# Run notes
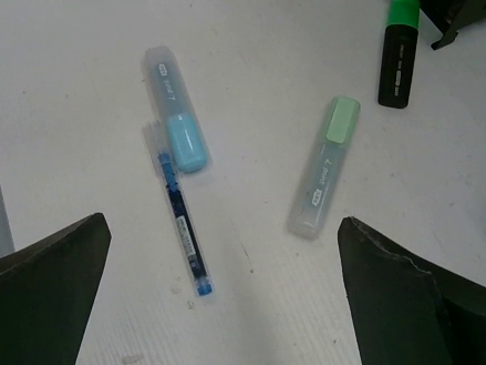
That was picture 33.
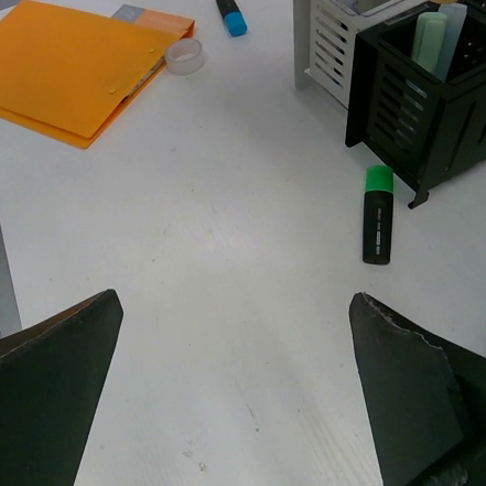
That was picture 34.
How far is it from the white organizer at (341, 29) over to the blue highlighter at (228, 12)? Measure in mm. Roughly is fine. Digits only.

262

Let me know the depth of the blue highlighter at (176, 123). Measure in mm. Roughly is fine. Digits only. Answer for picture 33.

335

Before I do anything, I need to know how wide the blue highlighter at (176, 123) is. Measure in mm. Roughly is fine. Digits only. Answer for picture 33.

24

